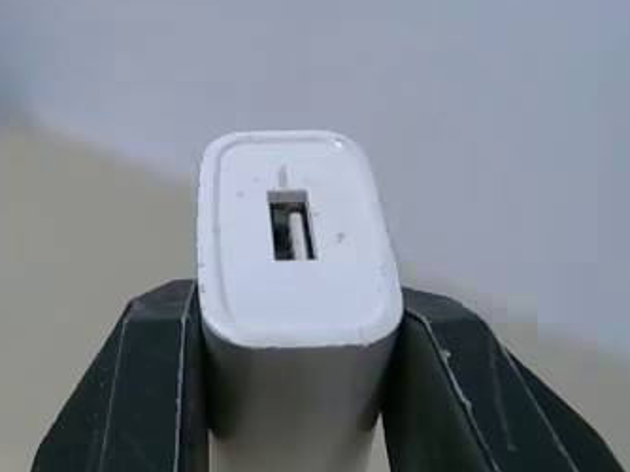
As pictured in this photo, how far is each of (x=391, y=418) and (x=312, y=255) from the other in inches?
0.83

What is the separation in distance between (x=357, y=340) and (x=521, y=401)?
17mm

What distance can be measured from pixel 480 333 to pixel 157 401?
0.034 m

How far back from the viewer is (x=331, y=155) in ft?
0.330

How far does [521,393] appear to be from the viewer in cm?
7.1

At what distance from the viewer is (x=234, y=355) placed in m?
0.078

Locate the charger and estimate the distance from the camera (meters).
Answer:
[295, 291], 0.083 meters

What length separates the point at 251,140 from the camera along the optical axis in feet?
0.330

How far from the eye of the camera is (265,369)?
79 mm

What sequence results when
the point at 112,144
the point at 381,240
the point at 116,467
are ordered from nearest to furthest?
1. the point at 116,467
2. the point at 381,240
3. the point at 112,144

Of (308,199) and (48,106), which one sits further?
(48,106)

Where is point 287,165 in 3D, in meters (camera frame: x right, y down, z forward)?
(-0.004, -0.009, 0.098)

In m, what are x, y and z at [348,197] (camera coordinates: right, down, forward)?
(0.004, -0.005, 0.095)

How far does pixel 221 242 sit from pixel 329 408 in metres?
0.023

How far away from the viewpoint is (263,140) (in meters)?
0.101

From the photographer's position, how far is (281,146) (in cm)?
10.0

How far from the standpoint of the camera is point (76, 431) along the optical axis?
0.203ft

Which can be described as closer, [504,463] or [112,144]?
[504,463]
